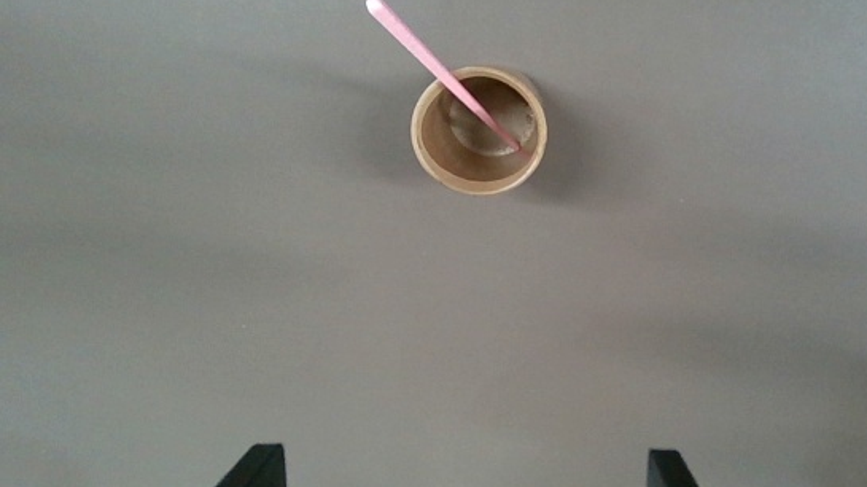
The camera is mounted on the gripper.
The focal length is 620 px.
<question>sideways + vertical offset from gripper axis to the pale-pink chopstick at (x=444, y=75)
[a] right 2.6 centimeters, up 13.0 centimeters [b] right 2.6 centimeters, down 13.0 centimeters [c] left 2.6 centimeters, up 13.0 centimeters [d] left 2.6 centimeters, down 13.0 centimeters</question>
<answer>[c]</answer>
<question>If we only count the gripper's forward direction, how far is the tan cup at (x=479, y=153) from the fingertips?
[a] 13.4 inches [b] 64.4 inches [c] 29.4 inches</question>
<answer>[a]</answer>
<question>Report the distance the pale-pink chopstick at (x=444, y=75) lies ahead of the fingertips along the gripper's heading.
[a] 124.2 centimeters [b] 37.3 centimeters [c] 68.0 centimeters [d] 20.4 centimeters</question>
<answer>[d]</answer>
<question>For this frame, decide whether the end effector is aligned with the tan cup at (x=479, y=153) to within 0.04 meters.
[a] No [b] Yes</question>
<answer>[a]</answer>
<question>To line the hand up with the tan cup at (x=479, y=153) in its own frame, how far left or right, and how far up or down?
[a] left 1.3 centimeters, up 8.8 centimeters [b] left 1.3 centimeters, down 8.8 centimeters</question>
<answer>[a]</answer>
